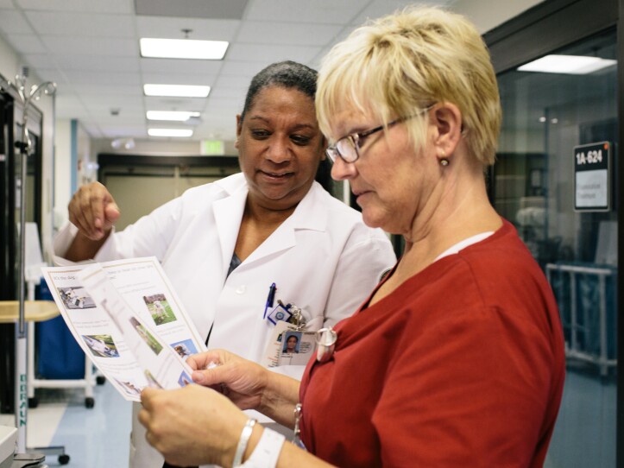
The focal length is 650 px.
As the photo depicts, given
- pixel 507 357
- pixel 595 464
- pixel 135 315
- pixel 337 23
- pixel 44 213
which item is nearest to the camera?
pixel 507 357

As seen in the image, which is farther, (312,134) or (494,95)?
(312,134)

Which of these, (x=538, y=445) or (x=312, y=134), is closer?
(x=538, y=445)

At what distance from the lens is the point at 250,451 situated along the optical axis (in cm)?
82

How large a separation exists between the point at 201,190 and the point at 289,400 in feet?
2.10

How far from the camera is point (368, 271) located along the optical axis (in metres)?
1.40

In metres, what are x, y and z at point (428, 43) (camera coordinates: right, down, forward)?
(0.16, -0.26, 0.88)

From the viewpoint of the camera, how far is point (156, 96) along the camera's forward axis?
776 centimetres

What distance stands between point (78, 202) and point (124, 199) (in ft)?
39.4

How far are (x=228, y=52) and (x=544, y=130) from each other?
320 centimetres

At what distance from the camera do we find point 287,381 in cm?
125

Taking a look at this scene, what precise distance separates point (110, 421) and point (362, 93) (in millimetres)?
4122

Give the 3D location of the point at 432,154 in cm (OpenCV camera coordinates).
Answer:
(17, -11, 90)

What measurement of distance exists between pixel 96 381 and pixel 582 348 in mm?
4102

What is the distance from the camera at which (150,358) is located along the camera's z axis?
1.01 meters

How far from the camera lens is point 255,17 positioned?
181 inches

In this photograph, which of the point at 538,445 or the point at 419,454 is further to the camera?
the point at 538,445

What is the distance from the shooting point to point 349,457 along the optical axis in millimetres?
885

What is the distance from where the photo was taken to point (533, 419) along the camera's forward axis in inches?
29.9

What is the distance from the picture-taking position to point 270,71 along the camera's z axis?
145cm

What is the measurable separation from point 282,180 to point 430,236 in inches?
22.2

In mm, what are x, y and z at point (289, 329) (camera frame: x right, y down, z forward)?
(-48, 202, 1367)

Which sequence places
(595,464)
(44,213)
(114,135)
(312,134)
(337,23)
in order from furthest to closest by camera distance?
(114,135), (44,213), (337,23), (595,464), (312,134)
